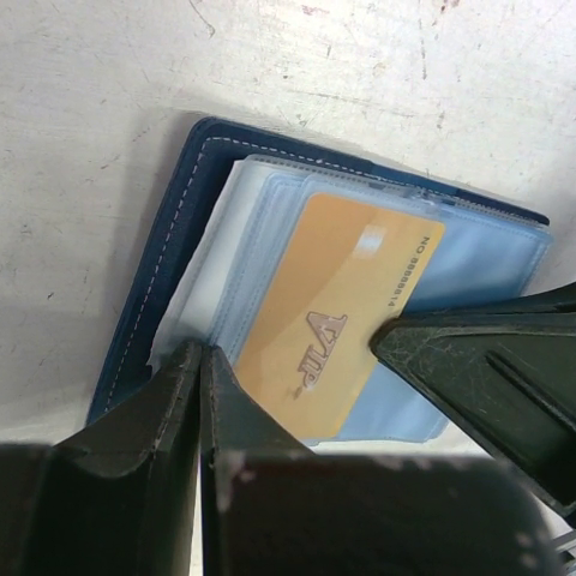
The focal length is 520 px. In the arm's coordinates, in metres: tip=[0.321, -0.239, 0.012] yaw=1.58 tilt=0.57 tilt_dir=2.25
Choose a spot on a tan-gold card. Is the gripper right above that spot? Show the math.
Tan-gold card: at (360, 246)
Where the gripper would land: (191, 342)
Offset right in the picture: about 0.047 m
Offset up in the picture: about 0.027 m
Picture right, in the arm's axes = (cos(yaw), sin(yaw)) = (cos(1.58), sin(1.58)) = (-0.009, 1.000)
Picture up, in the arm's axes = (-sin(yaw), cos(yaw)) = (-1.000, -0.009)
Move = offset right * picture right + offset up * picture up = 0.047 * (-0.009, 1.000) + 0.027 * (-1.000, -0.009) = (-0.027, 0.047) m
Goal = tip + move = (0.321, -0.239) + (-0.027, 0.047) = (0.294, -0.192) m
Distance to move = sqrt((-0.027)^2 + 0.047^2) = 0.054 m
Lined up (within 0.02 m)? 0.054 >= 0.02, so no
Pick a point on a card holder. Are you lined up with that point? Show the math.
Card holder: at (222, 141)
Where the gripper would land: (191, 342)
Offset right in the picture: about 0.008 m
Offset up in the picture: about 0.059 m
Picture right, in the arm's axes = (cos(yaw), sin(yaw)) = (cos(1.58), sin(1.58)) = (-0.009, 1.000)
Picture up, in the arm's axes = (-sin(yaw), cos(yaw)) = (-1.000, -0.009)
Move = offset right * picture right + offset up * picture up = 0.008 * (-0.009, 1.000) + 0.059 * (-1.000, -0.009) = (-0.059, 0.007) m
Goal = tip + move = (0.321, -0.239) + (-0.059, 0.007) = (0.262, -0.232) m
Distance to move = sqrt((-0.059)^2 + 0.007^2) = 0.059 m
Lined up (within 0.02 m)? 0.059 >= 0.02, so no
